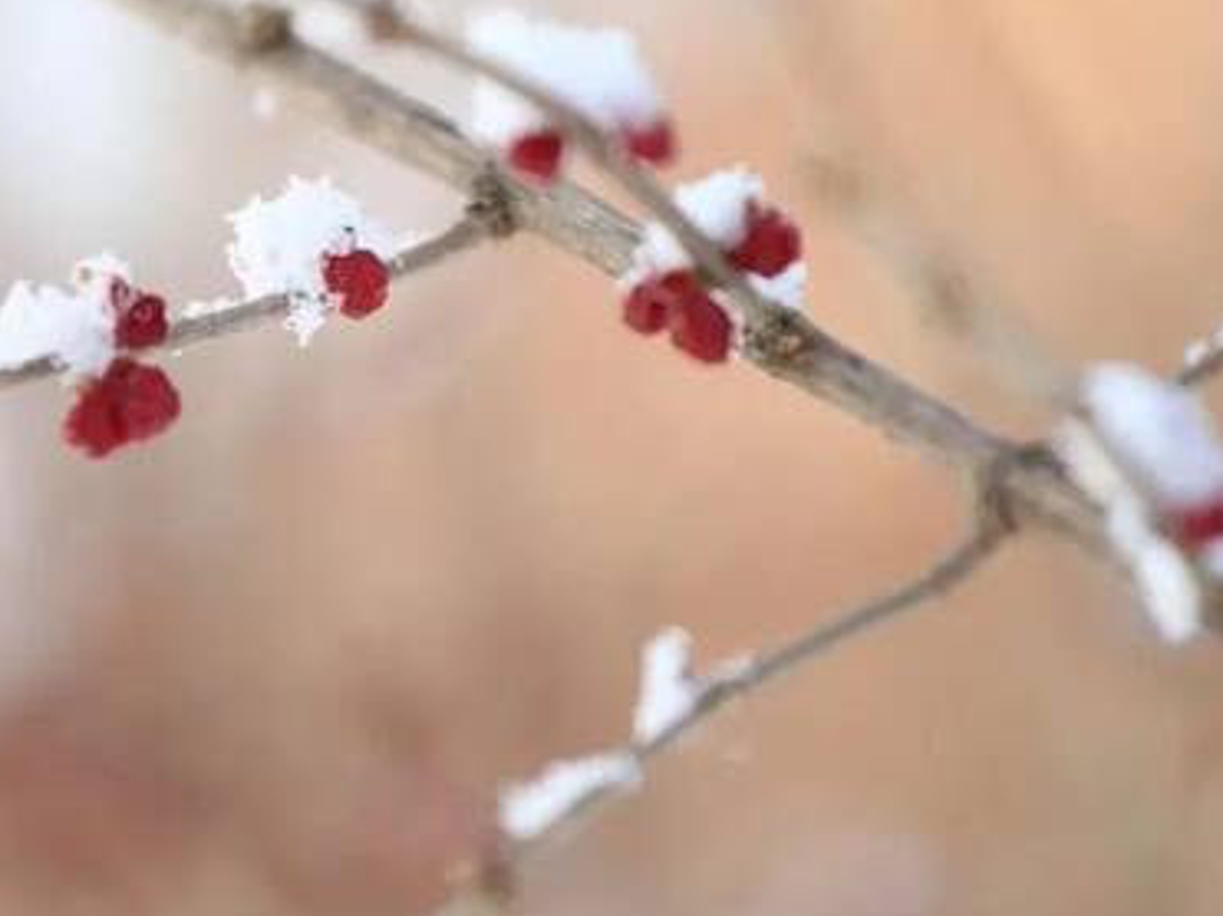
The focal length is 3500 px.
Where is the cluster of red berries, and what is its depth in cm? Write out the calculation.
Position in the image: (697, 301)
Edges: (641, 334), (799, 225)
Span in pixels = sqrt((799 - 641)^2 + (334 - 225)^2) = 192 px
Actual span ≈ 1.8 cm
Depth = focal length * actual span / span in pixels = 3500 * 1.8 / 192 = 32.8 cm
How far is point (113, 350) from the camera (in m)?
0.326
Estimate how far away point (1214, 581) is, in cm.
28.0
